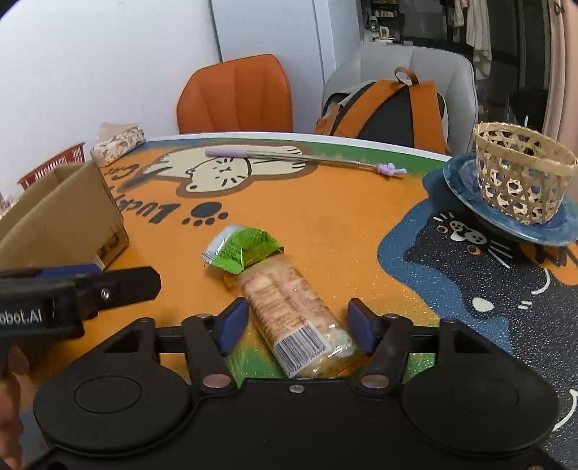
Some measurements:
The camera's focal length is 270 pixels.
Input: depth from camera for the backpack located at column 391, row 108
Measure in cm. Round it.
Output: Somewhere near 56 cm.
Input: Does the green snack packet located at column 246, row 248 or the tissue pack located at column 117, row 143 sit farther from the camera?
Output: I'd go with the tissue pack.
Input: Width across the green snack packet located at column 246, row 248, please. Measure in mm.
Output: It's about 51 mm across.
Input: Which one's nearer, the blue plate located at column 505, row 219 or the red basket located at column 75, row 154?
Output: Looks like the blue plate.
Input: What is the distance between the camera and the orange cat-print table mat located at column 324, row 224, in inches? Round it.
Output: The depth is 9 in.
